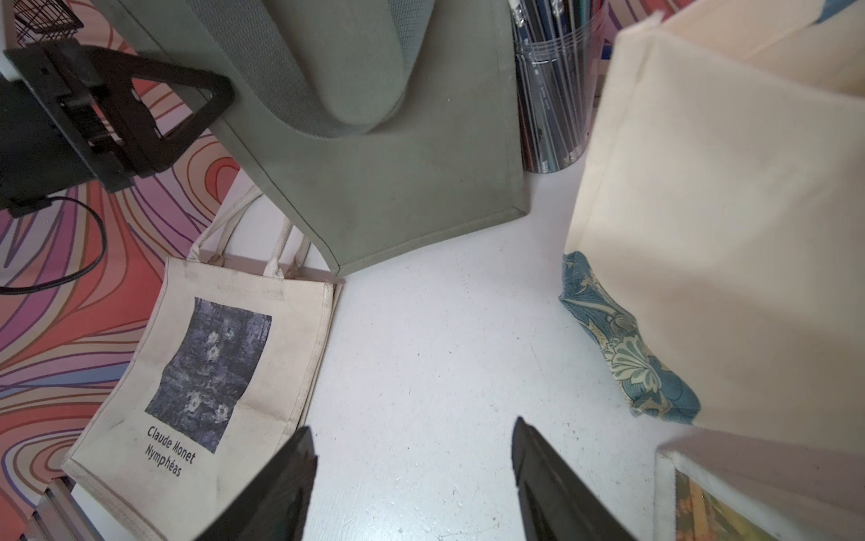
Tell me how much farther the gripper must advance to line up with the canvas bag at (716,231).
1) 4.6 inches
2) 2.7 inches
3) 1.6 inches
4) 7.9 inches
3)

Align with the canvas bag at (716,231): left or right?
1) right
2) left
1)

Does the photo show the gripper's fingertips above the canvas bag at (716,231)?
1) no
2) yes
1)

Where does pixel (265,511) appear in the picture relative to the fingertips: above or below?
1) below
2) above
1)

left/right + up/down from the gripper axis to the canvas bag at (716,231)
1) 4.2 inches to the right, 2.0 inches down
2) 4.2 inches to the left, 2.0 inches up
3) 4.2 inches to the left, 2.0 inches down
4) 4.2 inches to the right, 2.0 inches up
4)

